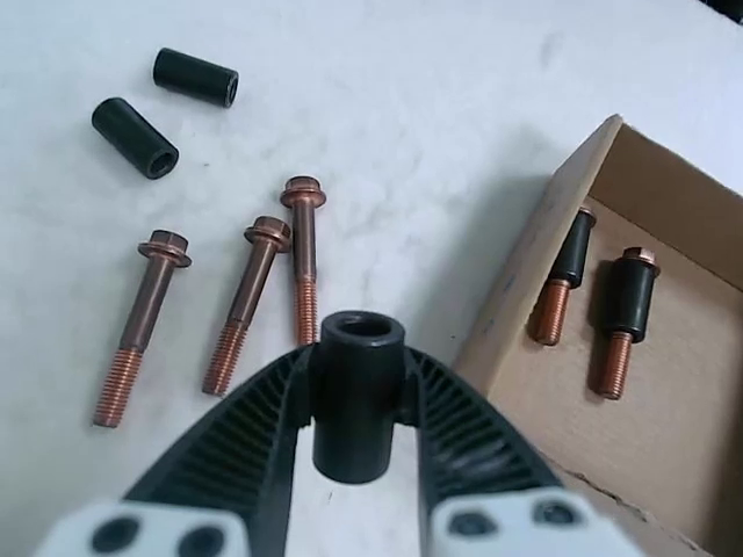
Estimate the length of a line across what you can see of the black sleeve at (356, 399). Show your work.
True size ≈ 4.1 cm
Edges: (352, 484), (361, 311)
Size in the image = √((361 - 352)² + (484 - 311)²) = 173 px
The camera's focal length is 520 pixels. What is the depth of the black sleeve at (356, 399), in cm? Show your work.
Depth = focal length · true size / size in the image = 520 · 4.1 / 173 = 12.3 cm
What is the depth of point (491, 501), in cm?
8.0
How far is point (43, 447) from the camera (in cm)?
18.7
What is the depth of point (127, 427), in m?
0.195
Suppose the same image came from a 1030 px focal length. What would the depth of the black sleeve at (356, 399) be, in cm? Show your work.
Depth = focal length · true size / size in the image = 1030 · 4.1 / 173 = 24.4 cm
